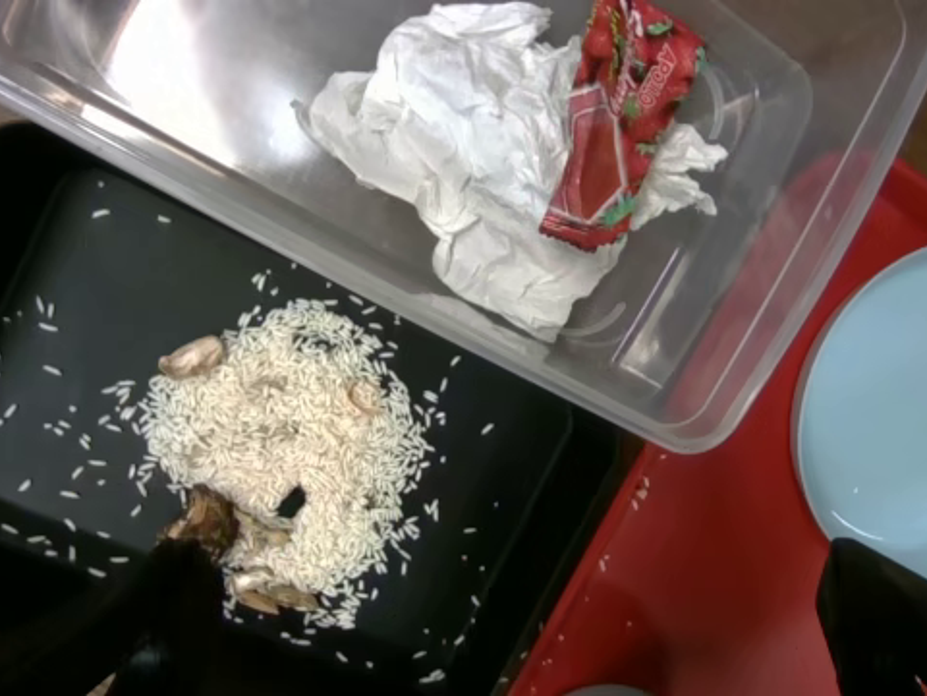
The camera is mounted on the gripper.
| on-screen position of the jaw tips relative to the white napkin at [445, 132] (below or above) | Below |
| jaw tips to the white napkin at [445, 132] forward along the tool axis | 8 inches |
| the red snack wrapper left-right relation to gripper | Right |
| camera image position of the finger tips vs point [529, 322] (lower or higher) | Lower |
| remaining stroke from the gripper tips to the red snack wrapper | 9 inches |
